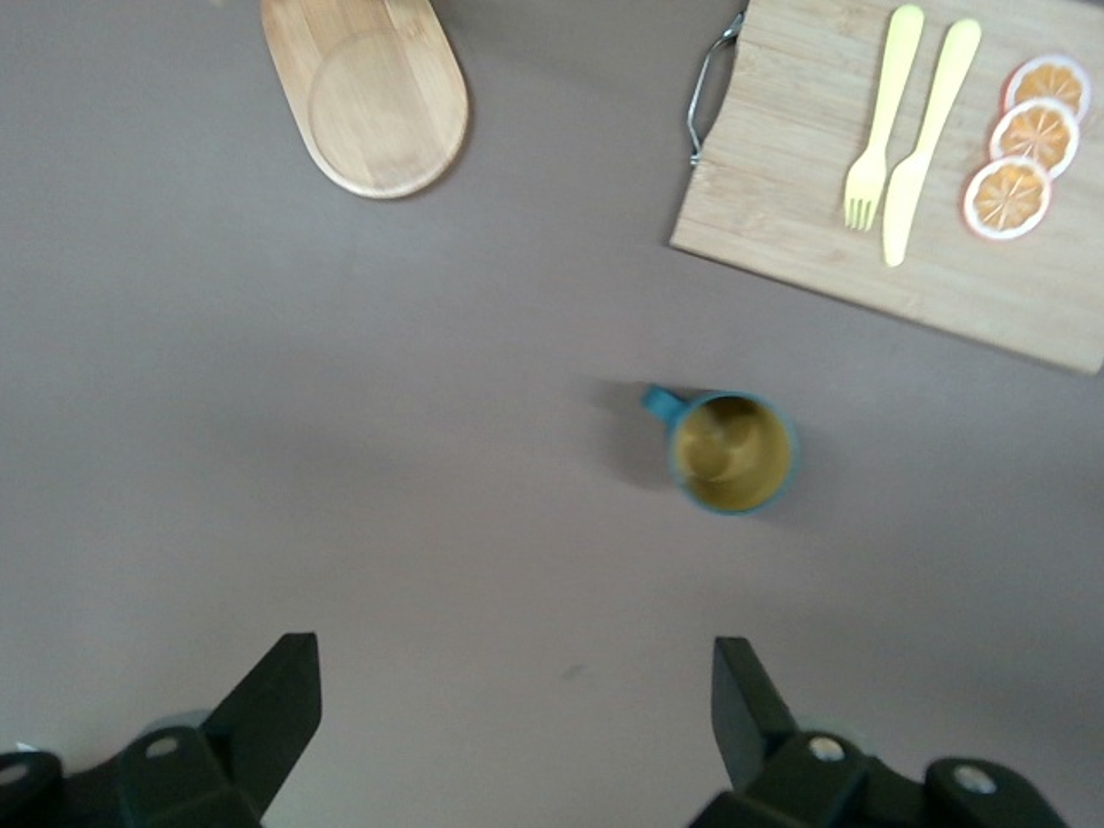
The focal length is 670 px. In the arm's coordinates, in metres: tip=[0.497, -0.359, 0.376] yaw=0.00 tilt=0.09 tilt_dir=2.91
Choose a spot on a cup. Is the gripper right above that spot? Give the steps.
Cup: pixel (730, 440)
Spot straight below the gripper: (586, 465)
Gap right in the image ~ 0.115 m
Gap up in the image ~ 0.019 m
Image right, in the arm's axes = (cos(yaw), sin(yaw)) = (cos(0.00), sin(0.00)) = (1.000, 0.000)
Image up, in the arm's axes = (-sin(yaw), cos(yaw)) = (0.000, 1.000)
Move = gap right * image right + gap up * image up = 0.115 * (1.000, 0.000) + 0.019 * (0.000, 1.000) = (0.115, 0.019) m
Target = tip + move = (0.497, -0.359) + (0.115, 0.019) = (0.612, -0.340) m
Distance to move = sqrt(0.115**2 + 0.019**2) = 0.117 m
Lined up (within 0.02 m)? 0.117 >= 0.02, so no
